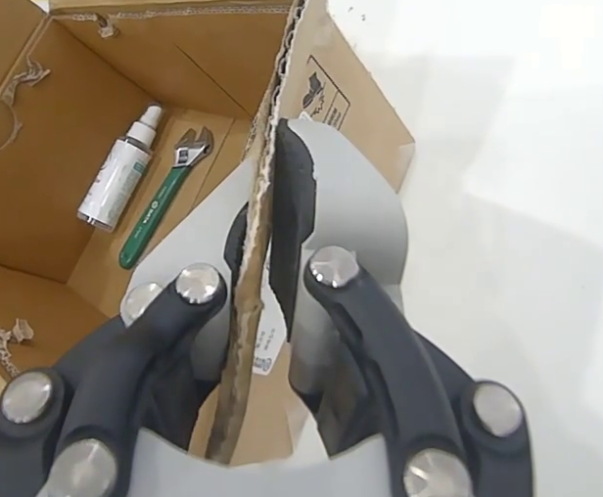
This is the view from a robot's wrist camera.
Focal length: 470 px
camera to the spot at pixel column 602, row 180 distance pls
284 mm
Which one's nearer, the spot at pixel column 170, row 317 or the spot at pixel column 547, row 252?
The spot at pixel column 170, row 317
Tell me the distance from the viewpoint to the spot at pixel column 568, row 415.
268 mm
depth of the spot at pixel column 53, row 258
429 mm
